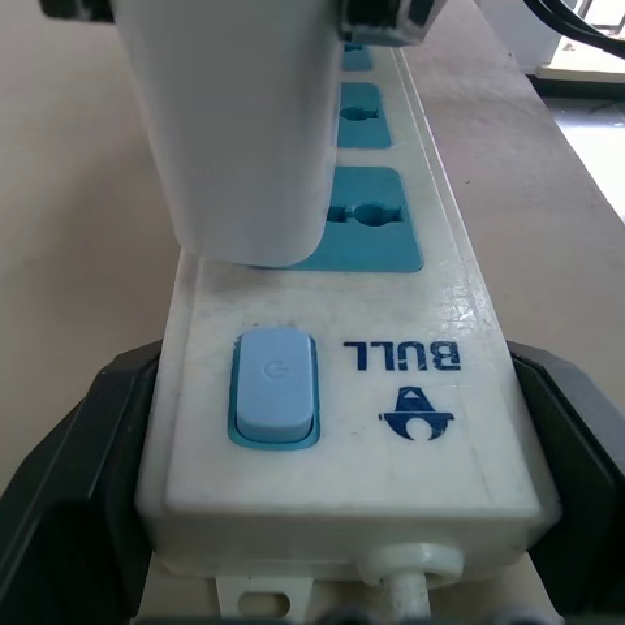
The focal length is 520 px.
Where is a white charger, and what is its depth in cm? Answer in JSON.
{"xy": [236, 130], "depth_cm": 6.5}
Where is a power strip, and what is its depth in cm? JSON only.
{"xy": [430, 431], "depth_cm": 7.5}
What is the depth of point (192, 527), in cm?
7.0
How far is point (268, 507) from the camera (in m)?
0.07
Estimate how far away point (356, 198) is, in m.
0.11
